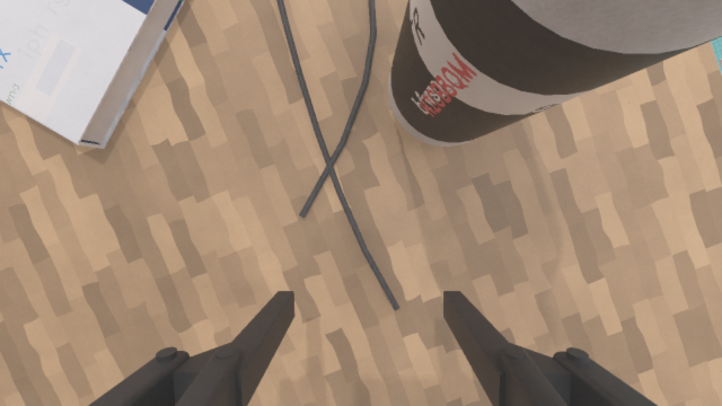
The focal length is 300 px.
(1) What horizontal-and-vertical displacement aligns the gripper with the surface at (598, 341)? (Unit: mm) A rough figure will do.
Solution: right: 132, down: 41
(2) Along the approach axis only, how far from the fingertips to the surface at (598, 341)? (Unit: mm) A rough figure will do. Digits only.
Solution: 47
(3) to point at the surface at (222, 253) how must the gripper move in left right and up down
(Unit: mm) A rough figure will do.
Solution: left: 82, up: 10
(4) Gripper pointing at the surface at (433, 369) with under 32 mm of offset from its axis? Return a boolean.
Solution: False
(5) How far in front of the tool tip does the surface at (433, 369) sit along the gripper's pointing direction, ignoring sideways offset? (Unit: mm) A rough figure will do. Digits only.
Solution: 45
